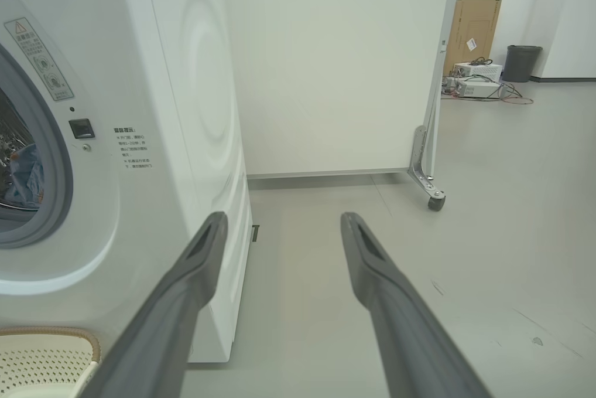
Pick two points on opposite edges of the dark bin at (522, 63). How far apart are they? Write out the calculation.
Physical span ≈ 29.2 cm
Endpoints: (505, 60), (535, 66)
Span in the image = √((535 − 505)² + (66 − 60)²) = 31 px
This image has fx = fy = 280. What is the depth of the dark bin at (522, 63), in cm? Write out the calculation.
Distance = focal length × physical span / span in the image = 280 × 29.2 / 31 = 263.7 cm
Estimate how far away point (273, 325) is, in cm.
64.9
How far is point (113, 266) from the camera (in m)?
0.41
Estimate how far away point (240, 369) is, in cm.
56.7
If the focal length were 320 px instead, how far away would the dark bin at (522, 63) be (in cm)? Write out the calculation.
Distance = focal length × physical span / span in the image = 320 × 29.2 / 31 = 301.4 cm
